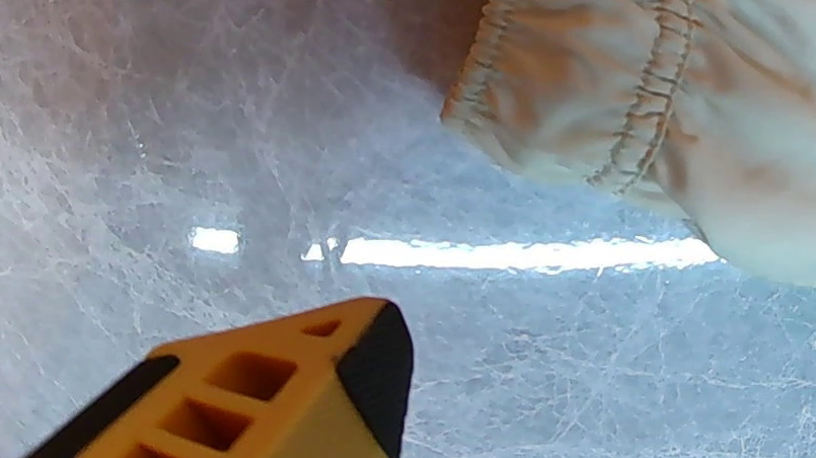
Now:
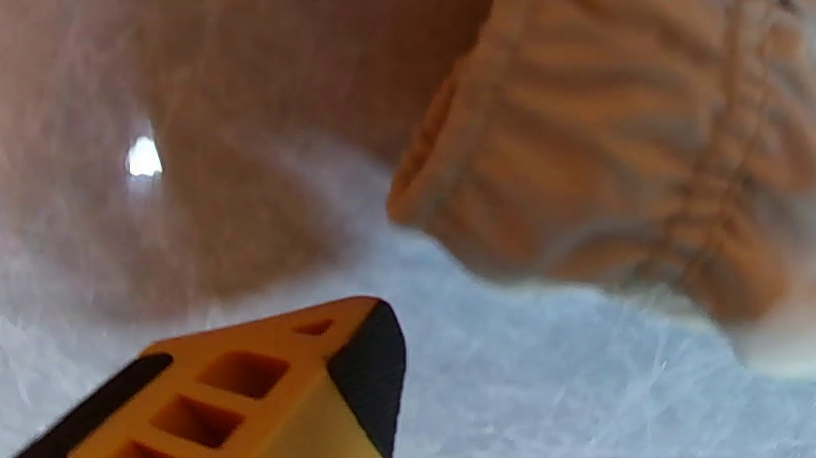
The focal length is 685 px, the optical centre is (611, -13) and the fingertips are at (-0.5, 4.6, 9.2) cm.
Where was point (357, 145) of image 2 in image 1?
[420, 87]
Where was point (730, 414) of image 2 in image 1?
[734, 342]
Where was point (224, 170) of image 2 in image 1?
[326, 109]
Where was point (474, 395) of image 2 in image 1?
[511, 302]
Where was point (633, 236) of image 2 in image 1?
[601, 123]
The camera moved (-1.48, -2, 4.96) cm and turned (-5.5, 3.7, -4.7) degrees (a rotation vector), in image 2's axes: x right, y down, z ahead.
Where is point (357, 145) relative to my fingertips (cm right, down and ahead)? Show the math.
Match in image 1: (420, 87)
Lens distortion: small
With the camera's turn undone = (420, 87) rotated by (5.5, -3.7, 4.7) degrees = (368, 4)
Shift in y = 4 - 145 = -141 px
Pixels from centre = 4 - (-13) = 17 px
Depth = (focal length × move down - pixels from centre × move ahead) / shift = (685 × (-2) - 17 × 4.96) / (-141) = (-1370 - 84.32) / (-141) = -1454.32 / (-141) = 10.3 cm
Right of the camera ≈ -4.1 cm
Down from the camera ≈ 2.6 cm
From the fingertips = (right, down, depth) - fingertips = (-4.1, 2.6, 10.3) - (-0.5, 4.6, 9.2) = (-3.6, -2.0, 1.1) cm
Would closing now pinch that exact spot? no
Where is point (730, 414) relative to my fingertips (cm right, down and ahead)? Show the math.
Match in image 1: (734, 342)
Lens distortion: too large to triangulate
Depth ≈ 15.8 cm
Right of the camera ≈ 3.3 cm
Down from the camera ≈ 11.8 cm
From the fingertips = (right, down, depth) - fingertips = (3.3, 11.8, 15.8) - (-0.5, 4.6, 9.2) = (3.8, 7.2, 6.6) cm
Would closing now pinch that exact spot? no
